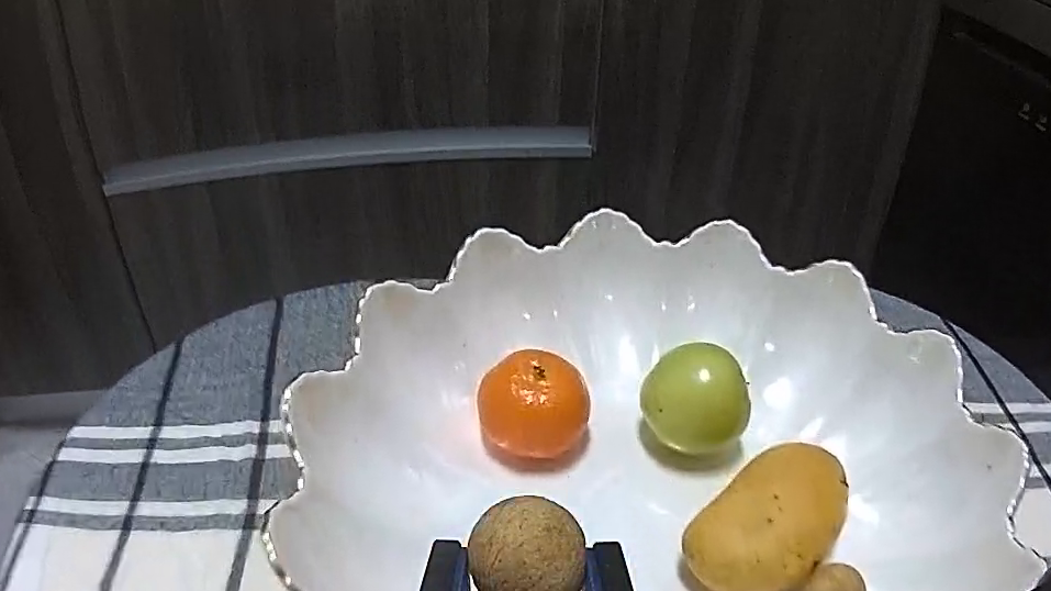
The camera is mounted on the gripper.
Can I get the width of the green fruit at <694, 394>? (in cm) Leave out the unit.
4.6

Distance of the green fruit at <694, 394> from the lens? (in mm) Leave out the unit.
271

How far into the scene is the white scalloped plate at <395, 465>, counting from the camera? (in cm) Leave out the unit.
26.7

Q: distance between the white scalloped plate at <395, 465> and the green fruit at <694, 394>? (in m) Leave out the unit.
0.124

